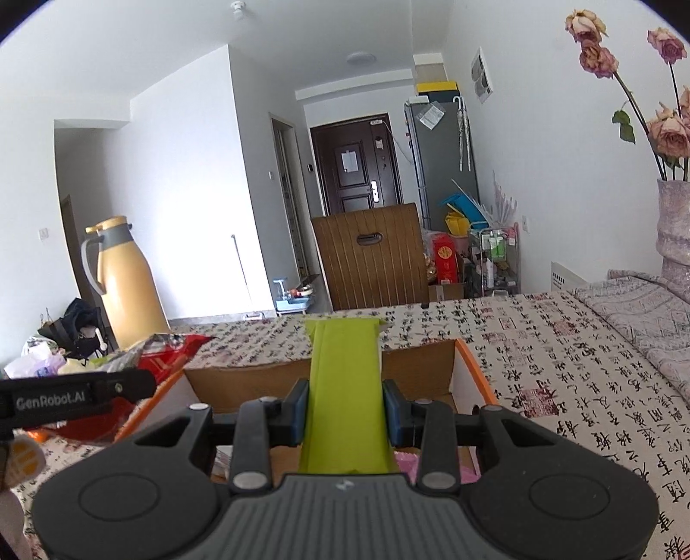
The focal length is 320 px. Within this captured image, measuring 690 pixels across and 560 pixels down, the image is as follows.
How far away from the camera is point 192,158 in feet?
8.109

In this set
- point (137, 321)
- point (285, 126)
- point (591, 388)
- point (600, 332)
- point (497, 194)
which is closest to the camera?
point (591, 388)

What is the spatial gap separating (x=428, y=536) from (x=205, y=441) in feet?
0.197

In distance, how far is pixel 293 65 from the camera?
285.5 cm

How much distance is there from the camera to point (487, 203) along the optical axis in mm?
2352

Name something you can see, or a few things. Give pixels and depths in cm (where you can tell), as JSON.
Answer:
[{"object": "pink packet", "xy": [408, 465]}, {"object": "flat lime-green snack packet", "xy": [345, 388], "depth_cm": 11.8}, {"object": "box", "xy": [423, 371], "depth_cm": 32.2}]

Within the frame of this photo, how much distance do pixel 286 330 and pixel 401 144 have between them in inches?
168.48

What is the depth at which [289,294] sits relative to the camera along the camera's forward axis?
9.689ft

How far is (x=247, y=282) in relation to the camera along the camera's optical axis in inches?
111.62

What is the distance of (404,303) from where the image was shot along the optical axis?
1.164 metres

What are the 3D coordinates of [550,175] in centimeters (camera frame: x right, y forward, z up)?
(89.0, 109.8, 59.2)

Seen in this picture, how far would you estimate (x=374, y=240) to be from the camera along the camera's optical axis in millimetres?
1122

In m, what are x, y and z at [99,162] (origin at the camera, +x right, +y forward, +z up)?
(-2.867, 2.606, 1.741)

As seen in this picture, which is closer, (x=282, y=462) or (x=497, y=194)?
(x=282, y=462)

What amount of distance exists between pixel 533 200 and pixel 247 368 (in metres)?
1.608

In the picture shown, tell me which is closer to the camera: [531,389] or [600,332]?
[531,389]

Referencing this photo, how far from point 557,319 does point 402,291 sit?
741mm

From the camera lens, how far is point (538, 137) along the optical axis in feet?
3.630
